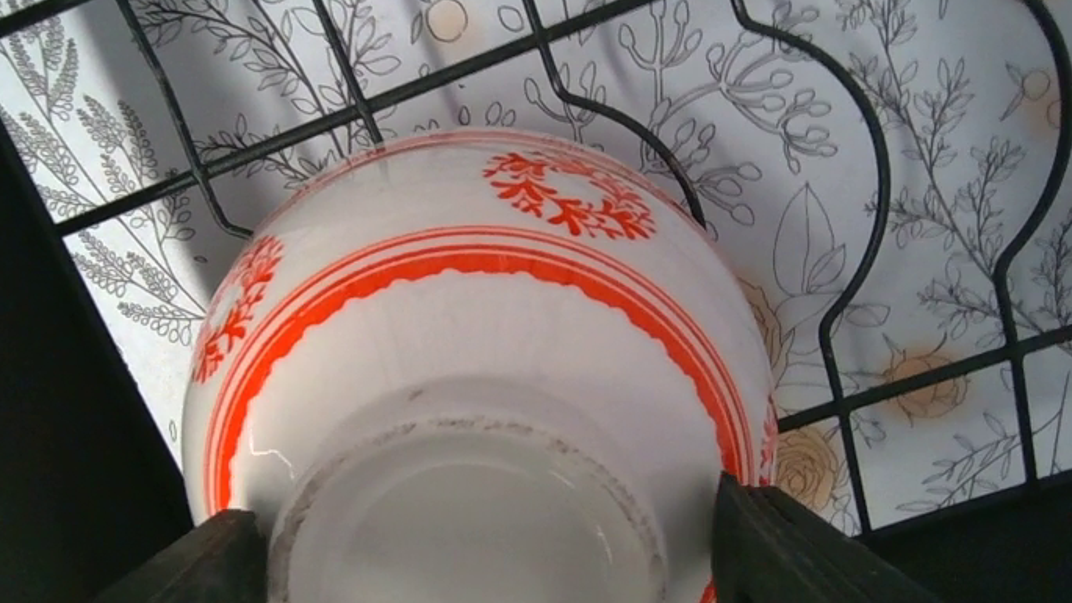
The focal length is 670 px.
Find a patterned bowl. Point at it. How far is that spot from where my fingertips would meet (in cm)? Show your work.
Where the fingertips would meet: at (482, 544), depth ≈ 9.5 cm
Patterned bowl: at (478, 400), depth ≈ 7.9 cm
Forward = object depth - fingertip depth = 7.9 - 9.5 = -1.6 cm
Right of the fingertips ≈ -0.1 cm
Down from the fingertips ≈ -2.3 cm
Distance = sqrt(forward^2 + right^2 + down^2) = sqrt((-1.6)^2 + (-0.1)^2 + (-2.3)^2) = 2.8 cm
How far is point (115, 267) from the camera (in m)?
0.160
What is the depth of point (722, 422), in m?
0.095
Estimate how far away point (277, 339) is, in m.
0.091
